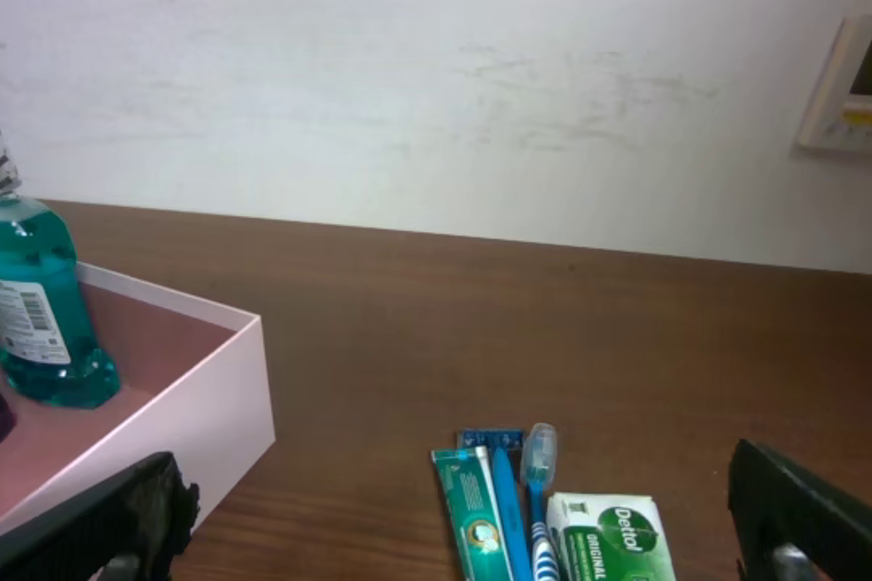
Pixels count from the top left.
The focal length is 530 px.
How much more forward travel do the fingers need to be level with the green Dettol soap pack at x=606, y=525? 11.0 cm
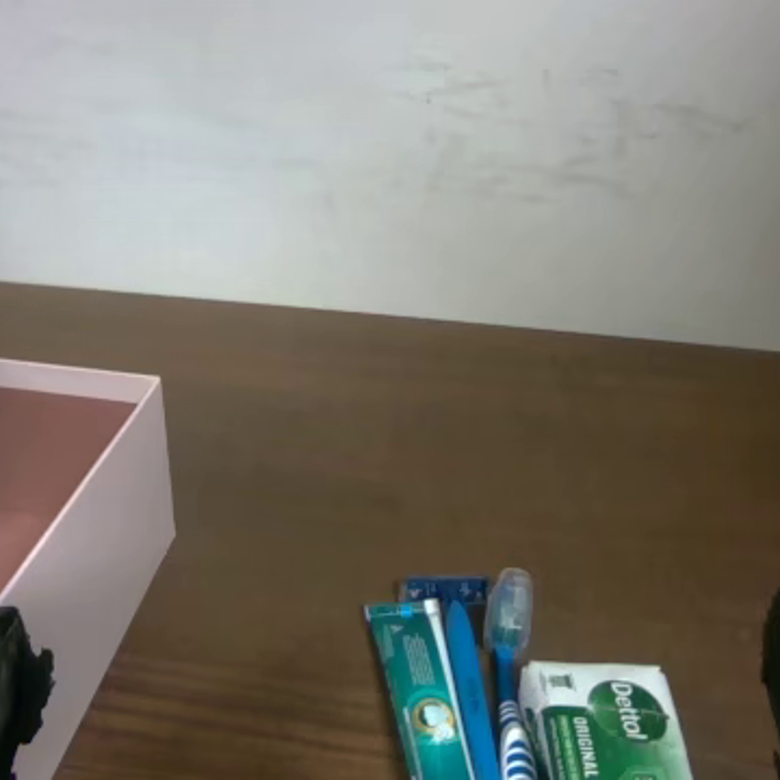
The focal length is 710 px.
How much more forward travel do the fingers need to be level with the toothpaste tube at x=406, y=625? 16.3 cm
